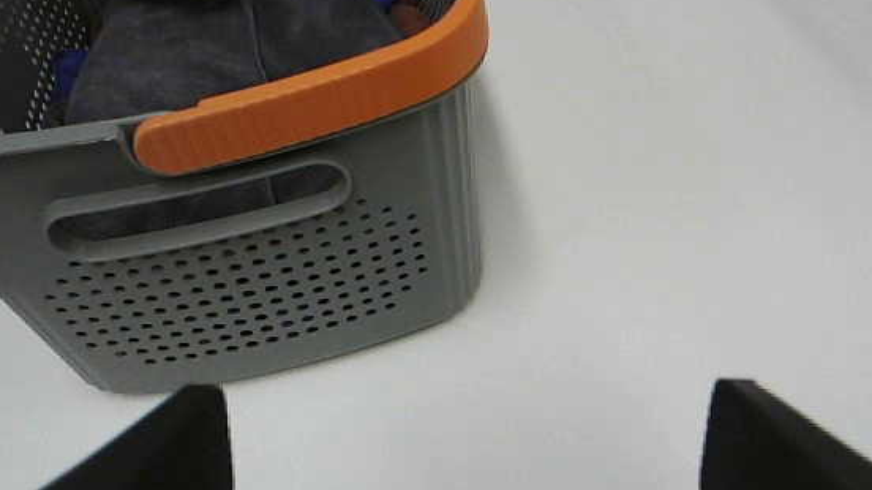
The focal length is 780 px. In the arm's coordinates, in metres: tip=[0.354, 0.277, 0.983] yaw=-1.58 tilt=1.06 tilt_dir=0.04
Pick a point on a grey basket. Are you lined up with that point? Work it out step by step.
Grey basket: pixel (280, 291)
Spot straight below the gripper: below the image
Offset right in the image ≈ -0.100 m
Offset up in the image ≈ 0.162 m
Image right, in the arm's axes = (cos(yaw), sin(yaw)) = (cos(-1.58), sin(-1.58)) = (-0.009, -1.000)
Image up, in the arm's axes = (-sin(yaw), cos(yaw)) = (1.000, -0.009)
Move = offset right × image right + offset up × image up = -0.100 × (-0.009, -1.000) + 0.162 × (1.000, -0.009) = (0.163, 0.099) m
New position = tip + move = (0.354, 0.277) + (0.163, 0.099) = (0.517, 0.376) m
Length of the move = √(0.163² + 0.099²) = 0.191 m
Lined up (within 0.02 m)? 0.191 ≥ 0.02, so no
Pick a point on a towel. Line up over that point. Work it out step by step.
Towel: pixel (233, 38)
Spot straight below the gripper: below the image
Offset right in the image ≈ -0.156 m
Offset up in the image ≈ 0.354 m
Image right, in the arm's axes = (cos(yaw), sin(yaw)) = (cos(-1.58), sin(-1.58)) = (-0.009, -1.000)
Image up, in the arm's axes = (-sin(yaw), cos(yaw)) = (1.000, -0.009)
Move = offset right × image right + offset up × image up = -0.156 × (-0.009, -1.000) + 0.354 × (1.000, -0.009) = (0.355, 0.153) m
New position = tip + move = (0.354, 0.277) + (0.355, 0.153) = (0.709, 0.430) m
Length of the move = √(0.355² + 0.153²) = 0.387 m
Lined up before the move (within 0.02 m)? 0.387 ≥ 0.02, so no
